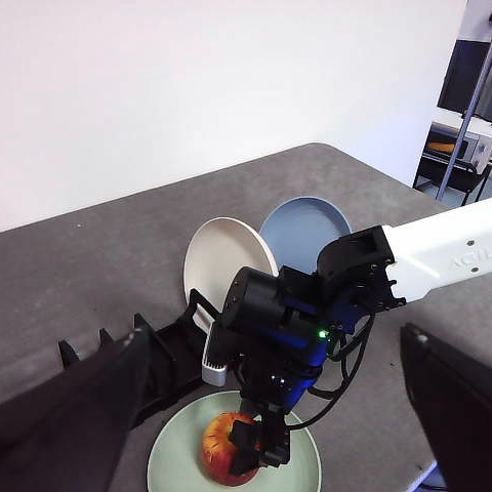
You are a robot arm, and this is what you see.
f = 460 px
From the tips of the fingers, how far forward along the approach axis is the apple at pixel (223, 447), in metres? 0.286 metres.
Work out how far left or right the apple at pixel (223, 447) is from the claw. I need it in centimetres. Left by 5.6 centimetres.
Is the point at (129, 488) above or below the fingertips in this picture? Below.
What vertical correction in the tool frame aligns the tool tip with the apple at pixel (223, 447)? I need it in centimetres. Down by 31.2 centimetres.
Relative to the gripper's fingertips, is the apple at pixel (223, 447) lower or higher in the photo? Lower.
